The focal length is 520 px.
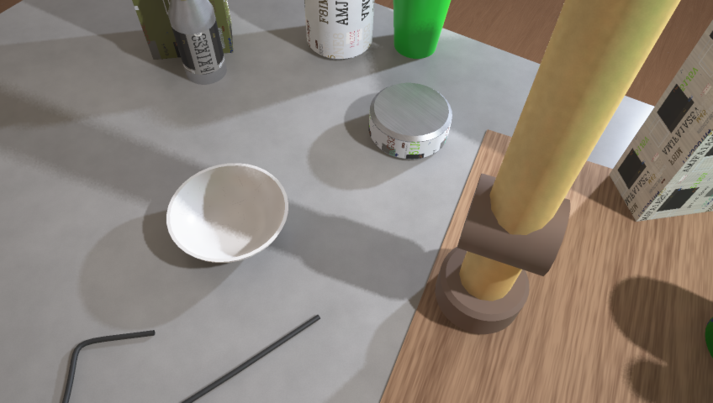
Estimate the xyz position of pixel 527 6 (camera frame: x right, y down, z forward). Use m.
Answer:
(0.704, -0.804, 2.156)

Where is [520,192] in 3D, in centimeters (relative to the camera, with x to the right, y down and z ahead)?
(9.5, -0.5, 30.5)

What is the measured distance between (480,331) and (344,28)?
1.185ft

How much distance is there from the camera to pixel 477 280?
396mm

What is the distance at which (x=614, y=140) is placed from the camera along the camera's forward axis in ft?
1.858

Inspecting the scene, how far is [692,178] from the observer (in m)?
0.453

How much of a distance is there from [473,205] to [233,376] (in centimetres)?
22.8

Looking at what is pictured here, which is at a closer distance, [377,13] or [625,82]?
[625,82]

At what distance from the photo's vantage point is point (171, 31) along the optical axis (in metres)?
0.596

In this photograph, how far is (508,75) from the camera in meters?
0.623

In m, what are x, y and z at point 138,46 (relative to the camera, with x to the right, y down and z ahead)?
(-0.265, -0.188, 0.637)

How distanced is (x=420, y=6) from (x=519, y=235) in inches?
13.15

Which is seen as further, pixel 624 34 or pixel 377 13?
pixel 377 13

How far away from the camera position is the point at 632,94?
1.862m

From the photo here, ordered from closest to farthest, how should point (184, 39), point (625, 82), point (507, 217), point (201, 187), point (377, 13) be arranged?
point (625, 82)
point (507, 217)
point (201, 187)
point (184, 39)
point (377, 13)

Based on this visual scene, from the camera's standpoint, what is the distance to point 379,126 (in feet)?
1.722

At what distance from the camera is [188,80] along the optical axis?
60.4 cm

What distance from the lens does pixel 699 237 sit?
1.623ft

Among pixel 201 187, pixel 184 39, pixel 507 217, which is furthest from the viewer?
pixel 184 39

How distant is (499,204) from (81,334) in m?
0.344

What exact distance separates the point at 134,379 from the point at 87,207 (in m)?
0.181

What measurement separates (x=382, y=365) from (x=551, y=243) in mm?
169
